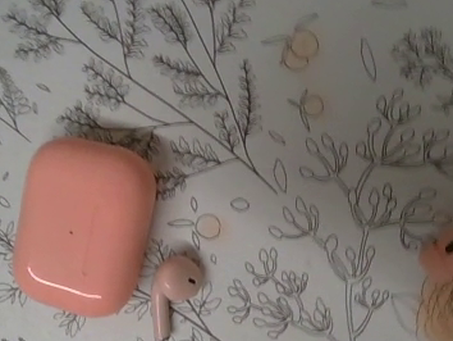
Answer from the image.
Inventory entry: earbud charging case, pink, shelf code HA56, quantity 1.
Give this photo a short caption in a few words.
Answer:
Earbud and pink case on botanical print
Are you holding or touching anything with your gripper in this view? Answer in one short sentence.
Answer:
No gripper can be clearly made out in this view, so I can't tell whether it is holding anything.
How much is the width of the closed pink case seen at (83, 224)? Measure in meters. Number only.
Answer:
0.044
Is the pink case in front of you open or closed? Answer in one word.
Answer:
Closed
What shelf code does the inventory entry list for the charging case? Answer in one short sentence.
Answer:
The listed shelf code is HA56.
